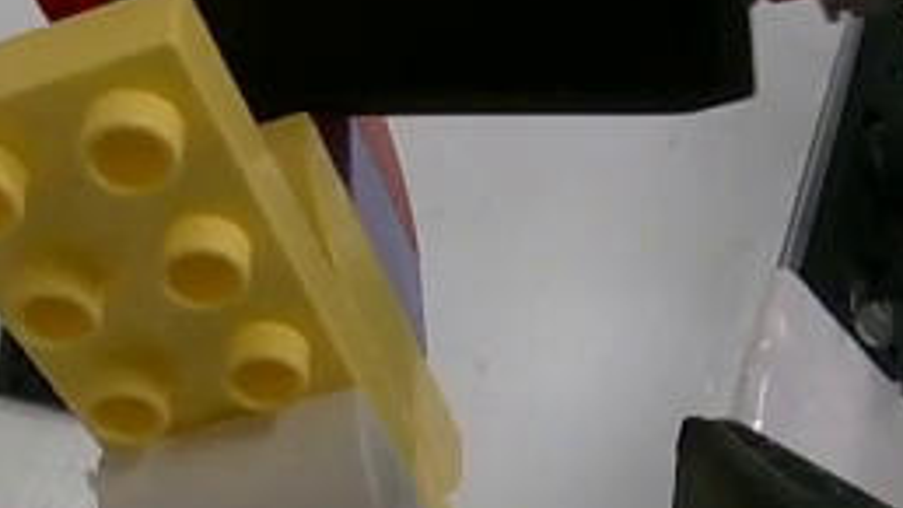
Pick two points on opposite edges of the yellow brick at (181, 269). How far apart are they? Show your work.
Real span ≈ 3.0 cm
Edges: (36, 354), (299, 201)
Span in the image = √((299 - 36)² + (354 - 201)²) = 304 px
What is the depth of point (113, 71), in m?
0.119
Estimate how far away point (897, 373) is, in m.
0.582
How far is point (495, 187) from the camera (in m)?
0.459
